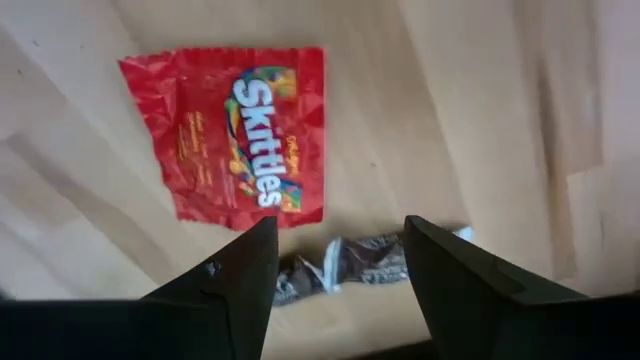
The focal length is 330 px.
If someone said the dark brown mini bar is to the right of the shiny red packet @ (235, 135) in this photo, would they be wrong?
no
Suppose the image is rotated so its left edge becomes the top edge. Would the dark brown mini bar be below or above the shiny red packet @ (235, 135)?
below
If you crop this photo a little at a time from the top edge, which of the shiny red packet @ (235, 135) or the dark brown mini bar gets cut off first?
the shiny red packet
